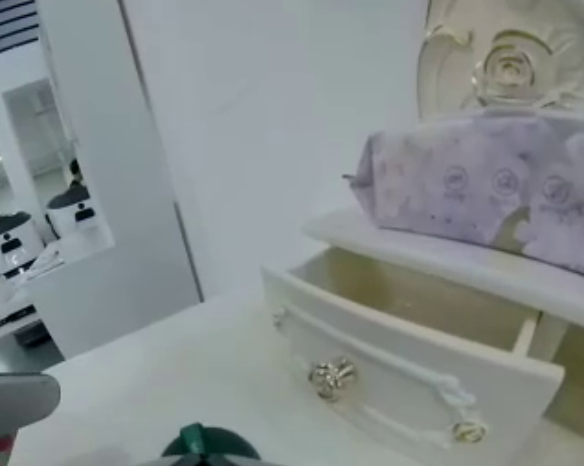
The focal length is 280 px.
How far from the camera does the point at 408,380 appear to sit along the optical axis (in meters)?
0.109

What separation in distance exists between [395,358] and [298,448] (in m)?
0.076

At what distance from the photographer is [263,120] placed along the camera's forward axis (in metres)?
0.478

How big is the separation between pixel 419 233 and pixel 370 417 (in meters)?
0.103

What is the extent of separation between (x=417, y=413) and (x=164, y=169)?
964mm

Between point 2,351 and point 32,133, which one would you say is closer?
point 2,351

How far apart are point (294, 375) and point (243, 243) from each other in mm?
493

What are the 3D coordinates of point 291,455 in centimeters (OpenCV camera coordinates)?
(0.6, 11.7, 12.0)

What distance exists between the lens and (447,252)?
0.472ft

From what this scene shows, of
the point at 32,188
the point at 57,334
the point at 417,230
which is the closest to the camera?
the point at 417,230

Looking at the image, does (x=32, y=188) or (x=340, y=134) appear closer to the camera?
(x=340, y=134)

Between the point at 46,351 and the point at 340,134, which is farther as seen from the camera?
the point at 46,351

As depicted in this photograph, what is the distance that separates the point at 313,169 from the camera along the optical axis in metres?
0.428

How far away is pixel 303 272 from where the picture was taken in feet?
0.641

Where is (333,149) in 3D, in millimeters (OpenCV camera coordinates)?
(56, -110, 389)

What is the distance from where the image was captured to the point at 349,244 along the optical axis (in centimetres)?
18.5

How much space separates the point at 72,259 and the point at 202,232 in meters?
0.460

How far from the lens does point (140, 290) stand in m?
0.876

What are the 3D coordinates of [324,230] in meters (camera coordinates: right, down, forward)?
(0.023, -0.002, 0.212)

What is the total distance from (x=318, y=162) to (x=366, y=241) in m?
0.260

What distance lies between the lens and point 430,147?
5.81 inches

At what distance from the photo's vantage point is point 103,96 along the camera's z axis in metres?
0.742

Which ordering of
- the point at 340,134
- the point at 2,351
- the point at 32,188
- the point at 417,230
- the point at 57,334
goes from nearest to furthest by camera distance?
the point at 417,230, the point at 340,134, the point at 57,334, the point at 2,351, the point at 32,188
